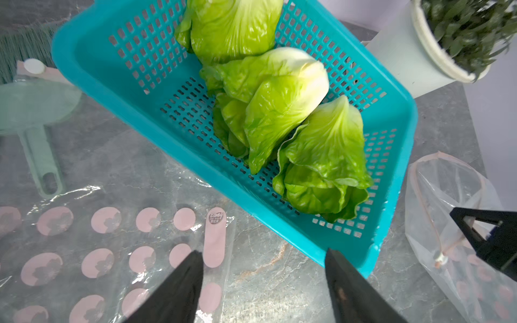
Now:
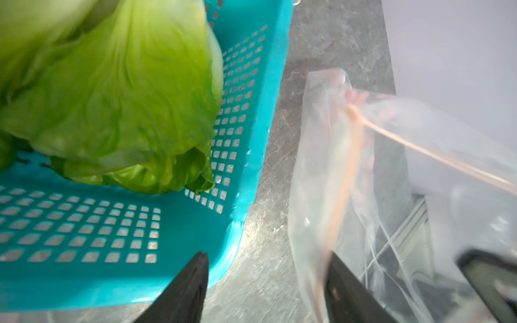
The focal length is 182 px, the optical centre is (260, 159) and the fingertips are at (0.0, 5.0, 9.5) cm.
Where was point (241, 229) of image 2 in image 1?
[377, 252]
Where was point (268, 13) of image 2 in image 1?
[397, 122]
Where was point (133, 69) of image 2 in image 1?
[343, 142]
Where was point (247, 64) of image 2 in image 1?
[377, 148]
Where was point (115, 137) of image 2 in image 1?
[343, 172]
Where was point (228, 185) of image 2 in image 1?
[366, 220]
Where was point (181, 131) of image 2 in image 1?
[363, 177]
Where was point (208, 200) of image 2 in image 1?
[343, 228]
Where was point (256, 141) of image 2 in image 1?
[391, 196]
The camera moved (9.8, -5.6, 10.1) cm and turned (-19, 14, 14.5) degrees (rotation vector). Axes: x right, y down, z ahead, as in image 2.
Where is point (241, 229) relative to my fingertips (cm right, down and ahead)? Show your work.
In image 1: (377, 252)
Lens distortion: small
With the camera's turn undone = (377, 252) rotated by (19, -14, -14.5) degrees = (324, 159)
Shift in x = 324 - 241 = 83 px
Pixels from centre = 324 - 260 = 64 px
Depth = (focal length × move right - pixels from centre × move ahead) / shift = (182 × 9.8 - 64 × 10.1) / 83 = (1783.6 - 646.4) / 83 = 1137.2 / 83 = 13.7 cm
Right of the camera ≈ -1.4 cm
Down from the camera ≈ 4.9 cm
Offset = (right, down, depth) - fingertips = (-1.4, 4.9, 13.7) - (0.0, 5.0, 9.5) = (-1.4, -0.1, 4.2) cm
Between the fingers? no
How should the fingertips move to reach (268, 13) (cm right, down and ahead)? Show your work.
In image 1: (397, 122)
Lens distortion: small
With the camera's turn undone = (397, 122) rotated by (19, -14, -14.5) degrees = (331, 33)
Shift in x = 331 - 268 = 63 px
Pixels from centre = 331 - 260 = 71 px
Depth = (focal length × move right - pixels from centre × move ahead) / shift = (182 × 9.8 - 71 × 10.1) / 63 = (1783.6 - 717.1) / 63 = 1066.5 / 63 = 16.9 cm
Right of the camera ≈ 0.7 cm
Down from the camera ≈ -12.7 cm
Offset = (right, down, depth) - fingertips = (0.7, -12.7, 16.9) - (0.0, 5.0, 9.5) = (0.7, -17.7, 7.4) cm
Between the fingers? no
